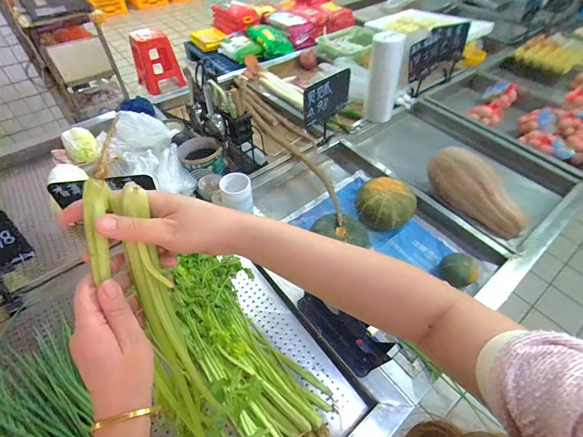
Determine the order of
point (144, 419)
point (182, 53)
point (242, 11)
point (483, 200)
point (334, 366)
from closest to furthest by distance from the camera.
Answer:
1. point (144, 419)
2. point (334, 366)
3. point (483, 200)
4. point (242, 11)
5. point (182, 53)

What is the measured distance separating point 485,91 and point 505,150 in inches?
9.82

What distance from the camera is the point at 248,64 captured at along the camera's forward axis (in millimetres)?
1235

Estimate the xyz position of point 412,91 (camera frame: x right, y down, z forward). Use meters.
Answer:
(0.419, -0.442, 1.076)

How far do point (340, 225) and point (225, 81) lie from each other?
2.688 ft

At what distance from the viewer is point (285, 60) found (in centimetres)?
140.3

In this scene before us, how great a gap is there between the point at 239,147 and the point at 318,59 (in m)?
0.65

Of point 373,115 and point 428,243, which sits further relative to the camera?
point 373,115

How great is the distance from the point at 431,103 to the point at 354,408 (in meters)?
0.92

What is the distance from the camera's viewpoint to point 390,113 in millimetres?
1059

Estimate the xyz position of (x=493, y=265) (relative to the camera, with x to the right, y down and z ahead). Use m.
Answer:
(0.488, 0.114, 0.749)

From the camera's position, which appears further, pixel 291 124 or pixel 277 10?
pixel 277 10

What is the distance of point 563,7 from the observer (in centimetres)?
130.6

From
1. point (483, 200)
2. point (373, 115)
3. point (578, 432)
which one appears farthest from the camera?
point (373, 115)

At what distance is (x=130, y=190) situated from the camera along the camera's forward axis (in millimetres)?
268

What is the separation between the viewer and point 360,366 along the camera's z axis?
62.9cm

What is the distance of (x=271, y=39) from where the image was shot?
1.96m

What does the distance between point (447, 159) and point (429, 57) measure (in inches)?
17.15

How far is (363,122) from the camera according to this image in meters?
1.09

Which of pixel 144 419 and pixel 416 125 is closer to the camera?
pixel 144 419

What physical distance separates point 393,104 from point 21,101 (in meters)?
1.82

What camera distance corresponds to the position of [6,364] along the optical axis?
0.61 metres

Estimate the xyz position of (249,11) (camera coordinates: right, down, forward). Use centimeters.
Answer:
(-27.1, -134.6, 200.7)
